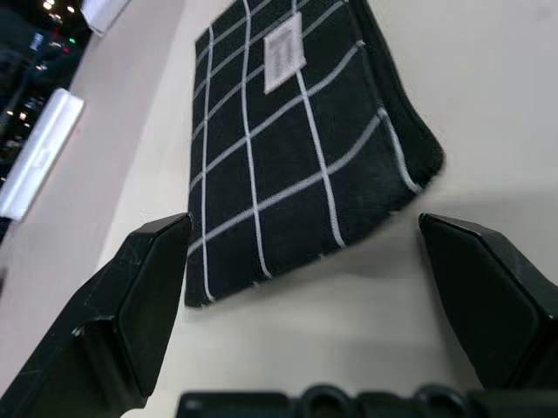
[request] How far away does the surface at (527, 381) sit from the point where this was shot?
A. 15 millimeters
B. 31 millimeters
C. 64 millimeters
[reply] C.
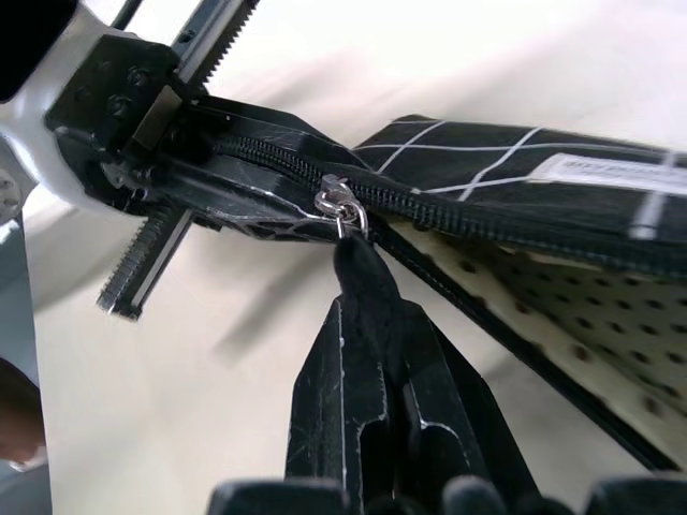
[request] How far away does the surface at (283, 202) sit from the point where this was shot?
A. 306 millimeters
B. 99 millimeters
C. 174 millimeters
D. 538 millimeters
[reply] B.
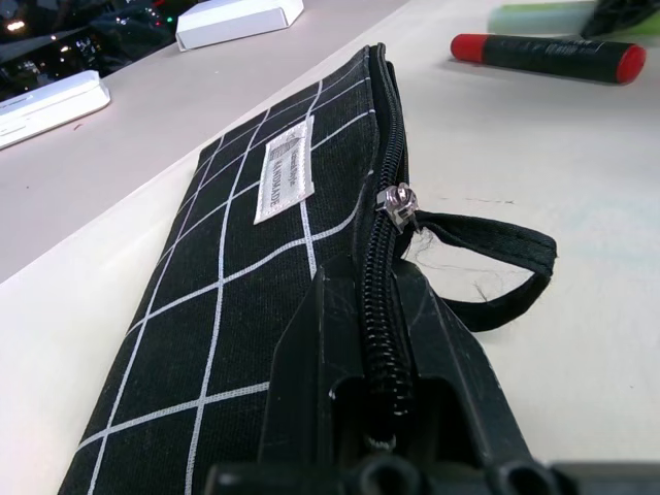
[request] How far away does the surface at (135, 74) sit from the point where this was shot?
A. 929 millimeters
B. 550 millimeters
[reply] B.
